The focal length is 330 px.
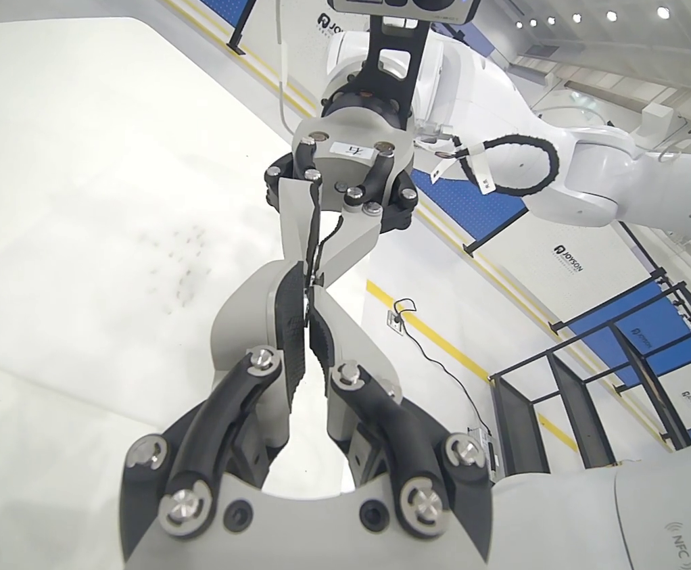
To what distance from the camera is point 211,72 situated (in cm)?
221.7

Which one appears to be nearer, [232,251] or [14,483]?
[14,483]

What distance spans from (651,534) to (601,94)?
6.109m

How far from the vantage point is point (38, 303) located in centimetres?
20.5

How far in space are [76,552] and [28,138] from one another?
1.128ft

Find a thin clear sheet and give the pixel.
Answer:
[30, 355]

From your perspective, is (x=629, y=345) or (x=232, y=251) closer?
(x=232, y=251)

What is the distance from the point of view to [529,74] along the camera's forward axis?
4.970 m

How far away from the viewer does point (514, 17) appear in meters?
5.219

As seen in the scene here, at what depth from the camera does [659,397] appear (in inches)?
58.40

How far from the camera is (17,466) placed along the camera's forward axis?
155mm

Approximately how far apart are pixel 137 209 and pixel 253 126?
0.355 m

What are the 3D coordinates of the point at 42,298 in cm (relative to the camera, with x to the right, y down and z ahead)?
(-22.0, 1.0, 20.8)

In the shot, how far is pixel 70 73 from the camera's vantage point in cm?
34.5

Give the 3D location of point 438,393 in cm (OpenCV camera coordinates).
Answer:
(49.6, 58.2, 175.9)

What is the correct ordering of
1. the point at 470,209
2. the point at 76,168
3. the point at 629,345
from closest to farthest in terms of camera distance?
1. the point at 76,168
2. the point at 629,345
3. the point at 470,209

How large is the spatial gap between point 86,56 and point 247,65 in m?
2.842

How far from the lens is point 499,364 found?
243.7cm
